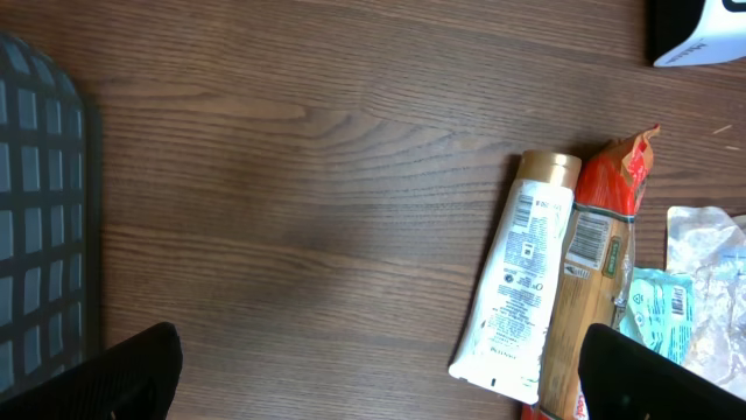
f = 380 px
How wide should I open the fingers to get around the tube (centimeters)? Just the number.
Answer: 5.8
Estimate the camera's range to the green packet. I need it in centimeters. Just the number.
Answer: 33.3
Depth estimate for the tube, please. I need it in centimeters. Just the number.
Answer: 32.3
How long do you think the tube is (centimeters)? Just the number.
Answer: 21.3
